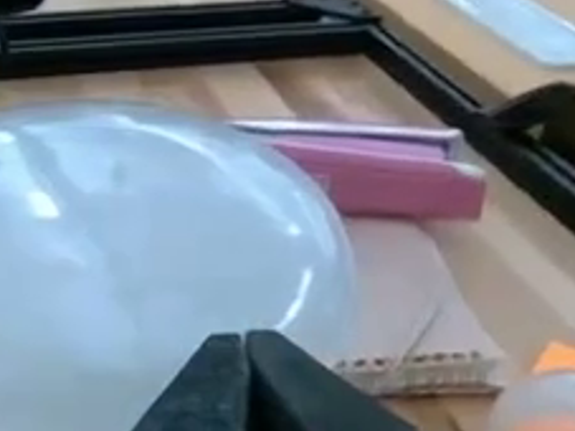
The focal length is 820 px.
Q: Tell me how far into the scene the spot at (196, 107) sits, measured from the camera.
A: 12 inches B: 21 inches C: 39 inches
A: B
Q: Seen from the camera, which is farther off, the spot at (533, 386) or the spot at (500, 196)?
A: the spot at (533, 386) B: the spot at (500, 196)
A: B
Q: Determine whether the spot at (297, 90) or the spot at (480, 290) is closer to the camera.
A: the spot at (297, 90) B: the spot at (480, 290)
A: B
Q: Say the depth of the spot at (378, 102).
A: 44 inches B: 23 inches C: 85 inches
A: B
